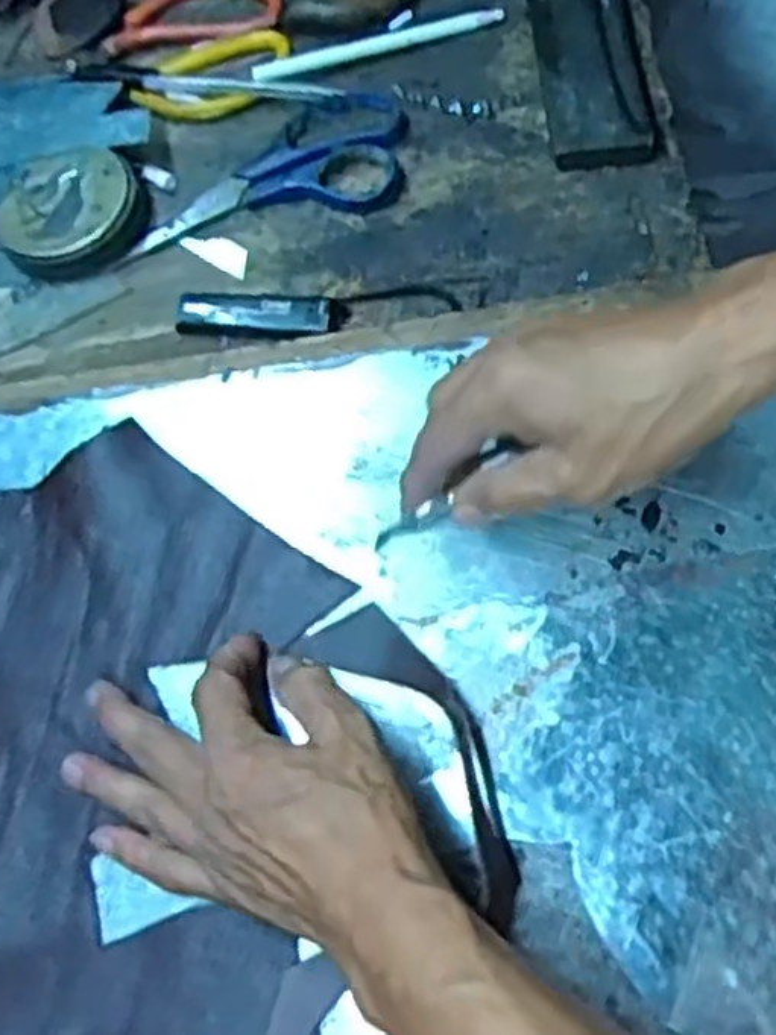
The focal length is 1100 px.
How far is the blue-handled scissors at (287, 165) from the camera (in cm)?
58.5
